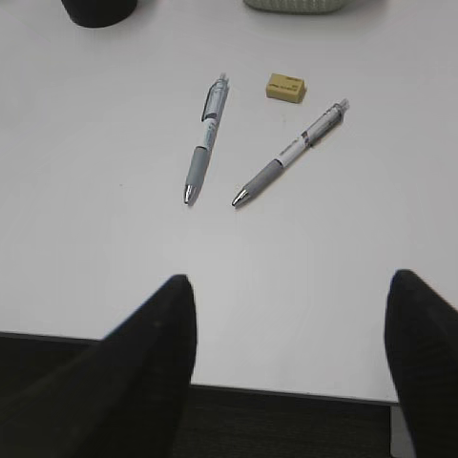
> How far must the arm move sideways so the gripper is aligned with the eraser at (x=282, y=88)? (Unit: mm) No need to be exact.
left: 2 mm
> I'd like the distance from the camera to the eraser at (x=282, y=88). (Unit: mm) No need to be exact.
434 mm
